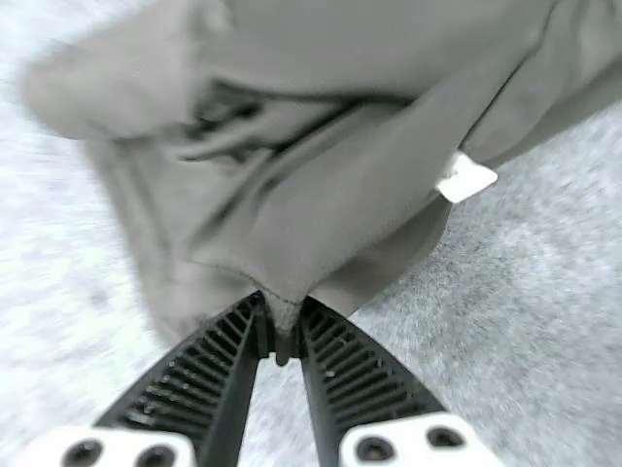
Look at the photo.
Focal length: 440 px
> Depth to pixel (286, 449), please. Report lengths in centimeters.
I'd say 20.9 centimeters.
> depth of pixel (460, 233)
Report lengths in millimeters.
About 212 millimeters from the camera.
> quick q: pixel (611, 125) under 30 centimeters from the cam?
Yes
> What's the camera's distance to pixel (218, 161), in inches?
Roughly 7.3 inches from the viewpoint.
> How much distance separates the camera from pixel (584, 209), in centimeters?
Looks like 20.8 centimeters.
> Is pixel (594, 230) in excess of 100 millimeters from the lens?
Yes
